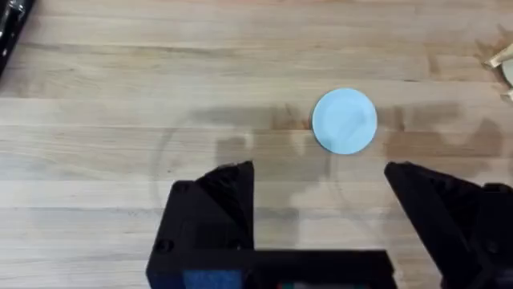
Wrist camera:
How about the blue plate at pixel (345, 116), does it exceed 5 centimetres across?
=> yes
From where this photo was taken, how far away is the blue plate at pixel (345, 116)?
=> 51.1 centimetres
